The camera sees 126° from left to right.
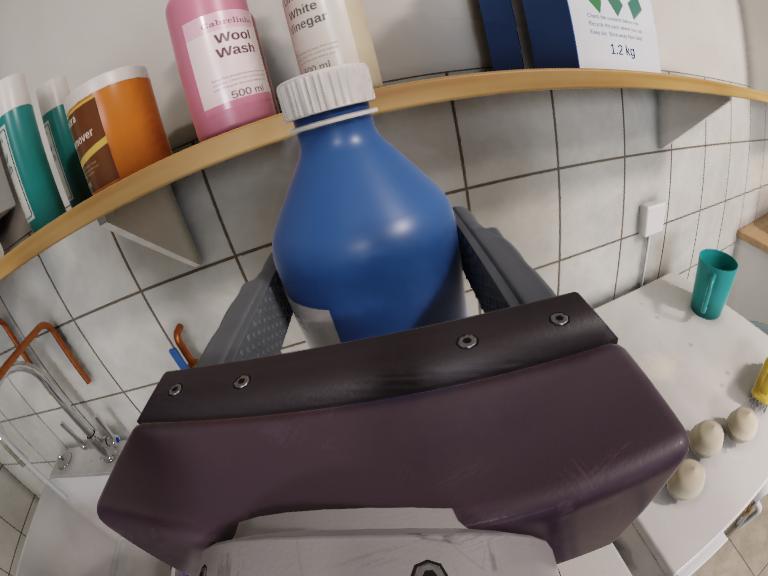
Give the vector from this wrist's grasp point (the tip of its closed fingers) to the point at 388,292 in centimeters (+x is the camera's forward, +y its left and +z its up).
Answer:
(-5.9, -0.8, -2.4)

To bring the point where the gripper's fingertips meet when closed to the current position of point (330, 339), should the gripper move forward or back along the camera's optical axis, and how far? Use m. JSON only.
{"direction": "back", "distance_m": 0.045}

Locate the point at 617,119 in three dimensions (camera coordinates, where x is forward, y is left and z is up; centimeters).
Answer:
(54.8, -48.3, 34.8)

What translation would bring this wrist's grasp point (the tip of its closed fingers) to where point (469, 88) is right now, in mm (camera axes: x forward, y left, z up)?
(52, -74, 134)

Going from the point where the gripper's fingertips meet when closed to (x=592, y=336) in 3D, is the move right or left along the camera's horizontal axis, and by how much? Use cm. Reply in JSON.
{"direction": "right", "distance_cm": 4.8}

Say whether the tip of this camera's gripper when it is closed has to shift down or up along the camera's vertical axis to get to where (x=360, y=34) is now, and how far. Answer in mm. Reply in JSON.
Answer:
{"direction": "up", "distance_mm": 188}

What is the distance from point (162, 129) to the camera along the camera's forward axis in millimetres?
269

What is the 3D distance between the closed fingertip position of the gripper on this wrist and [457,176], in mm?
419

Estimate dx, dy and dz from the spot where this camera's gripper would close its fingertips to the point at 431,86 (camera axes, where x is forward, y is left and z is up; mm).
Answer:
(47, -43, 130)

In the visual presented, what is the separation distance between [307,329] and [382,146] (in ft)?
0.269

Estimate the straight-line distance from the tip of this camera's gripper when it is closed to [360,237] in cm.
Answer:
6.7

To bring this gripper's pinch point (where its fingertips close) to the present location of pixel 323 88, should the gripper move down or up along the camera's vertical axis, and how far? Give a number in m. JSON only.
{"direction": "up", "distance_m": 0.049}

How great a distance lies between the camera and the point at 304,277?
127 mm

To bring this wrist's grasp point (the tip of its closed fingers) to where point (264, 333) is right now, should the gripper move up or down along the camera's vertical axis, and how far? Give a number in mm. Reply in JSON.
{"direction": "down", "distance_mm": 40}

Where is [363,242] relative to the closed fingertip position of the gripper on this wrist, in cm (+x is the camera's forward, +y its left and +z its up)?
(-6.7, 0.0, -0.7)

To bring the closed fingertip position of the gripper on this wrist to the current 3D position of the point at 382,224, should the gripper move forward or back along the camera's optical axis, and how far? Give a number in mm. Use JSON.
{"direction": "back", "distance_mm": 66}

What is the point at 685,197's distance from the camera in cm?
68.4

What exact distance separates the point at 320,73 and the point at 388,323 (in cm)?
9.6

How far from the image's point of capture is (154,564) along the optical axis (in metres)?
0.608

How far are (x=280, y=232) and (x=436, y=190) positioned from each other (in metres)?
0.065
